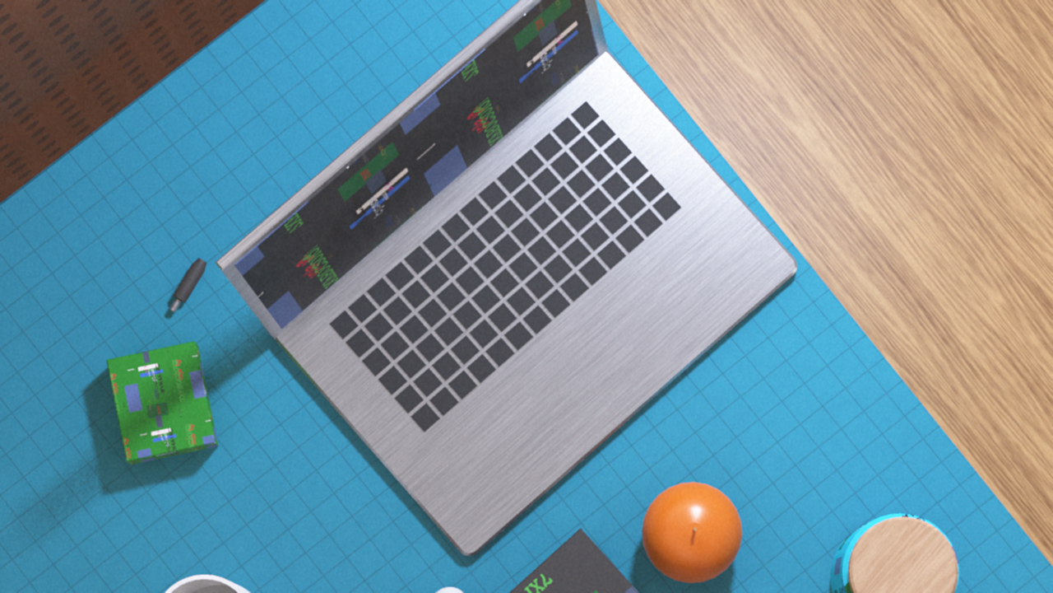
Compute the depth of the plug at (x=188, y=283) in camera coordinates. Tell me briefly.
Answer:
Approximately 2.51 m.
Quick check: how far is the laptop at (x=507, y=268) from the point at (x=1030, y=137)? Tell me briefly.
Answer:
Roughly 0.97 m in a straight line.
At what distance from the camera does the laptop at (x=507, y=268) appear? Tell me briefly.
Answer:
I'd estimate 2.51 m.
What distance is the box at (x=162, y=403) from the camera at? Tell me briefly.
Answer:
Close to 2.47 m.
